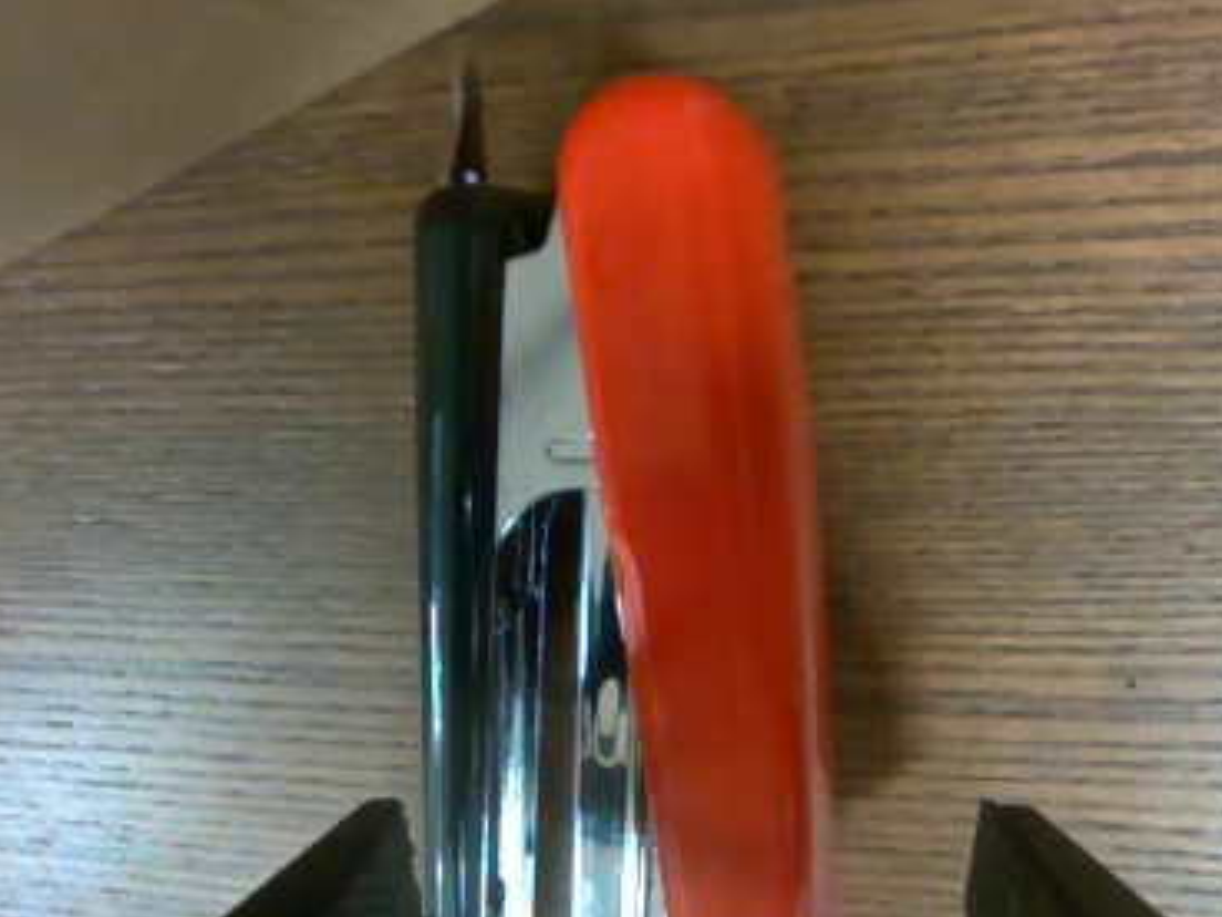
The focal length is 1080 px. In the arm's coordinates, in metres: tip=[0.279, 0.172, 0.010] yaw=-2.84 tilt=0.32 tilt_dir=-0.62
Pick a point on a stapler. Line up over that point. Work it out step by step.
Stapler: at (685, 529)
Spot straight below the gripper: (699, 851)
Offset right in the image ≈ -0.001 m
Offset up in the image ≈ 0.030 m
Image right, in the arm's axes = (cos(yaw), sin(yaw)) = (cos(-2.84), sin(-2.84)) = (-0.955, -0.297)
Image up, in the arm's axes = (-sin(yaw), cos(yaw)) = (0.297, -0.955)
Move = offset right × image right + offset up × image up = -0.001 × (-0.955, -0.297) + 0.030 × (0.297, -0.955) = (0.010, -0.028) m
New position = tip + move = (0.279, 0.172) + (0.010, -0.028) = (0.289, 0.144) m
Distance to move = √(0.010² + (-0.028)²) = 0.030 m
Already lined up (within 0.02 m)? 0.030 ≥ 0.02, so no
